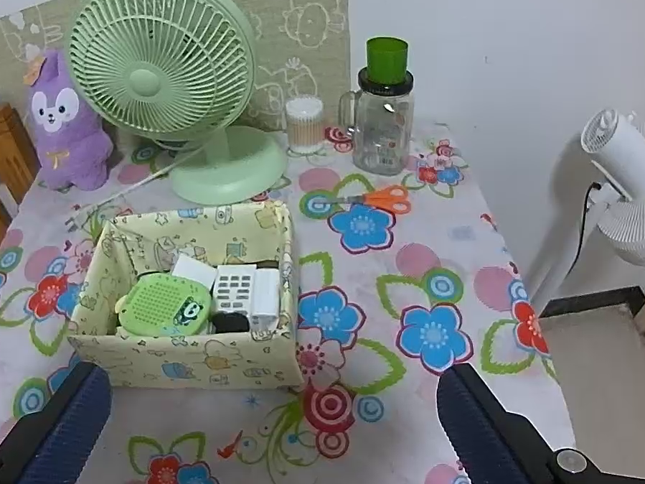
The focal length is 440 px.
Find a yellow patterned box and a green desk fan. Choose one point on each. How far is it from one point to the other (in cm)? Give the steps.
Yellow patterned box: at (242, 233), depth ≈ 45.8 cm
Green desk fan: at (162, 59), depth ≈ 39.6 cm
Offset across the image ≈ 18.6 cm
Depth offset = 45.8 − 39.6 = 6.2 cm
Total distance = √(offset across the image² + depth offset²) = √(18.6² + 6.2²) = 19.6 cm
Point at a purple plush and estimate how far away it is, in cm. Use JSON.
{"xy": [70, 139], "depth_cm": 59.9}
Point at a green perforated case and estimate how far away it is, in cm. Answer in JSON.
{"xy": [162, 305], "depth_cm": 41.6}
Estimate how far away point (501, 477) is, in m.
0.08
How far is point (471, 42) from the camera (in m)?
0.59
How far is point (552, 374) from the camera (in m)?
0.38
